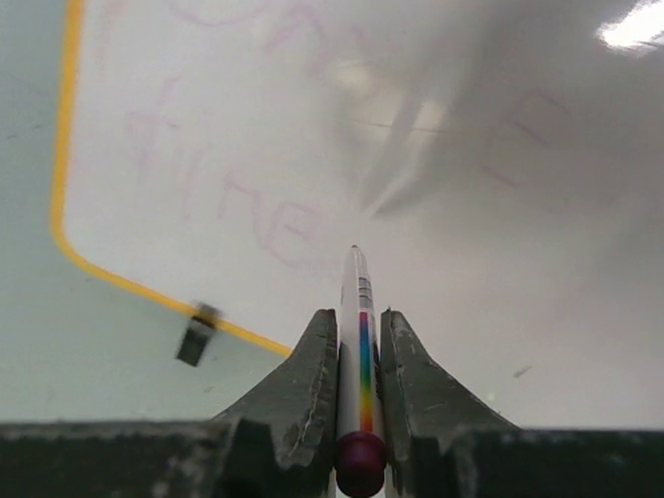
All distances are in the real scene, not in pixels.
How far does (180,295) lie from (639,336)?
233 mm

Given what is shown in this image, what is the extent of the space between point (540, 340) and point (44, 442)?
0.915 feet

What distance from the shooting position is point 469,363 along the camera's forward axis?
0.300 meters

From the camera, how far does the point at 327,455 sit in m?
0.088

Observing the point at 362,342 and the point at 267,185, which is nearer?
the point at 362,342

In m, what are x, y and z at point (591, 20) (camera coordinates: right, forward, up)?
(0.091, 0.197, 0.080)

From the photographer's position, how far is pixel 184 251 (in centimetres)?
28.8

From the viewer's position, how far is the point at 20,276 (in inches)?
12.82

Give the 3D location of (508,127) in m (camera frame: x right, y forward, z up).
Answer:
(0.070, 0.224, 0.048)

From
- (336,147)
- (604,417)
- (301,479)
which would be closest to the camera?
(301,479)

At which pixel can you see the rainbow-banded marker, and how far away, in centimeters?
[360,368], 11.1 centimeters

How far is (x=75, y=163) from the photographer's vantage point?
26.8cm

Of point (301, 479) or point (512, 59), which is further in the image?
point (512, 59)

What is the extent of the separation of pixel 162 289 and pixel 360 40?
0.548 ft

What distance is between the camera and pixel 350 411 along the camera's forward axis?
0.317ft

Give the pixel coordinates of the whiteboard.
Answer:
(649, 216)

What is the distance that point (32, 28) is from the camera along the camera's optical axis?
0.349 m

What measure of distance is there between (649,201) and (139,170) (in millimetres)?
221

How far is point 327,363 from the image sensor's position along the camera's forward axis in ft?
0.347
